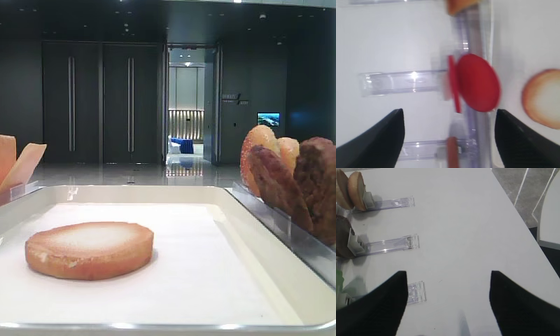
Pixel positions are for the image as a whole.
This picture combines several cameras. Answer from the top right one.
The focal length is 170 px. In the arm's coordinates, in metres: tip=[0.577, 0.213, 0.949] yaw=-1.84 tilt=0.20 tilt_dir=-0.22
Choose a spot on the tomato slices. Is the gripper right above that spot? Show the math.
Tomato slices: at (477, 87)
Spot straight below the gripper: (449, 85)
Error right in the image ≈ 0.035 m
Error up in the image ≈ -0.002 m
Image right, in the arm's axes = (cos(yaw), sin(yaw)) = (cos(-1.84), sin(-1.84)) = (-0.266, -0.964)
Image up, in the arm's axes = (-sin(yaw), cos(yaw)) = (0.964, -0.266)
Move = error right * image right + error up * image up = 0.035 * (-0.266, -0.964) + (-0.002) * (0.964, -0.266) = (-0.011, -0.033) m
New position = tip + move = (0.577, 0.213) + (-0.011, -0.033) = (0.566, 0.180) m
Distance to move = sqrt((-0.011)^2 + (-0.033)^2) = 0.035 m
Lined up (within 0.02 m)? 0.035 >= 0.02, so no
